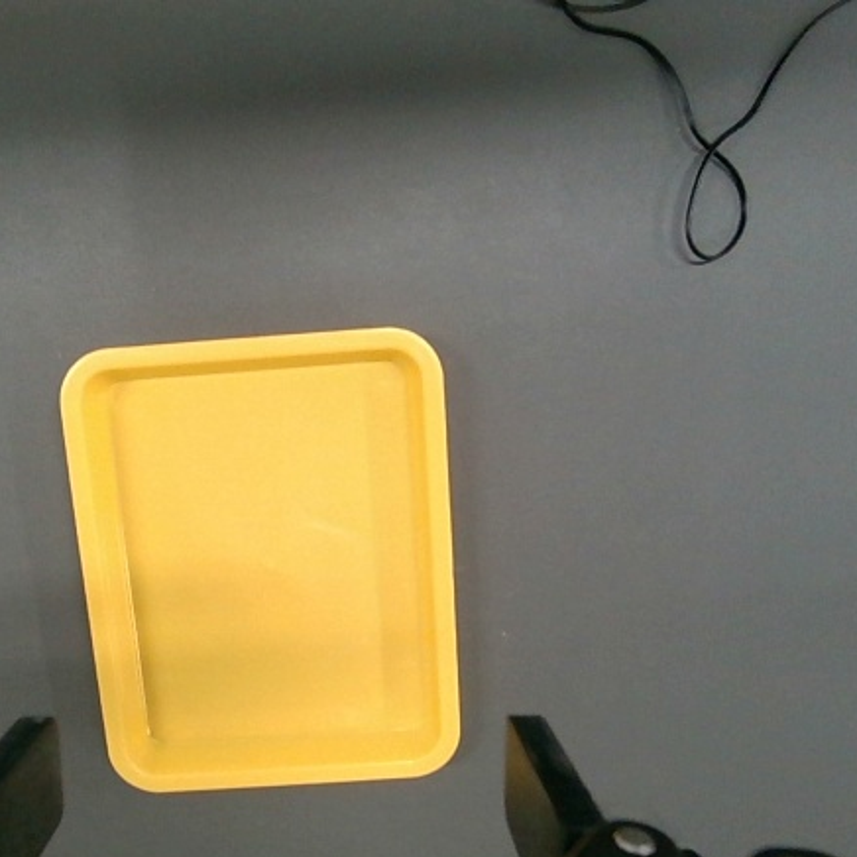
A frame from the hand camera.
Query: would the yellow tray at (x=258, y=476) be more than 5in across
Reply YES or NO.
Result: YES.
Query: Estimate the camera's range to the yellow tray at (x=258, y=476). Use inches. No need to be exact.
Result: 22
